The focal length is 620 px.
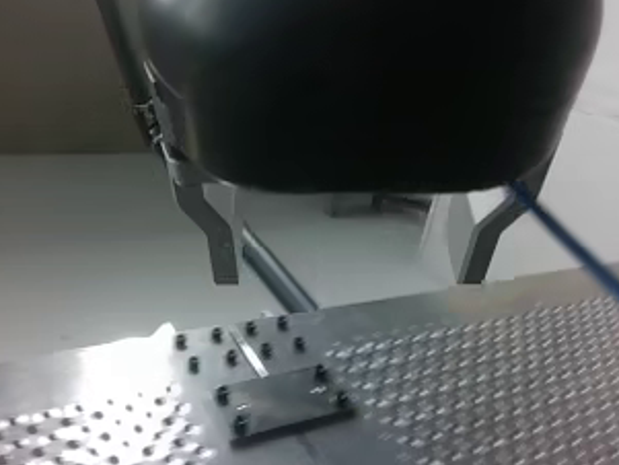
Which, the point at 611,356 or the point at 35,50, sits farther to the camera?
the point at 35,50

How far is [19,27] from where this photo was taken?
2.165 meters

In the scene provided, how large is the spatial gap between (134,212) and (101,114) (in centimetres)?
56.1

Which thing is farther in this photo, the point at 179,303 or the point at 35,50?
the point at 35,50

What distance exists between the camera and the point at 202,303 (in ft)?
5.556

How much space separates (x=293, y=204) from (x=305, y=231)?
0.735ft

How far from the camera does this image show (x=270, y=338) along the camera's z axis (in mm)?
508

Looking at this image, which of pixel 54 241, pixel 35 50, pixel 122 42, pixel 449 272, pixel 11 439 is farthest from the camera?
pixel 35 50

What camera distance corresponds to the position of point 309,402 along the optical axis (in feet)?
1.457

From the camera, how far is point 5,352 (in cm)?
137.2

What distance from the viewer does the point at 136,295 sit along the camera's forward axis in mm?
1668

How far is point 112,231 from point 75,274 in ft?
0.923

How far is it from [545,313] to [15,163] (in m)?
2.129

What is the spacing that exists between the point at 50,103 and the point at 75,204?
497mm

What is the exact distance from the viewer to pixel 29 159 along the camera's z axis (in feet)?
7.654

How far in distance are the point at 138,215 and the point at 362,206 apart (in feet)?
2.906

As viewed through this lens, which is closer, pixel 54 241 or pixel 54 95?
pixel 54 241

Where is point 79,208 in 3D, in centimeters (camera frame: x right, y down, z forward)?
(-76.0, -7.8, 205.7)

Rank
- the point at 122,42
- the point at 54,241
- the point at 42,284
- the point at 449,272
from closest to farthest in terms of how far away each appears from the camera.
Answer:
the point at 122,42
the point at 42,284
the point at 54,241
the point at 449,272

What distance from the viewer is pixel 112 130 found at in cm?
248.4

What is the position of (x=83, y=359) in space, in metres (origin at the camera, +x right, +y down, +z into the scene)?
(-0.165, 0.092, 0.451)

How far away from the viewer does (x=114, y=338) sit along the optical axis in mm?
1472

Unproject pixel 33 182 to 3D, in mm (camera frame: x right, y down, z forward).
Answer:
(-955, -174, 2163)
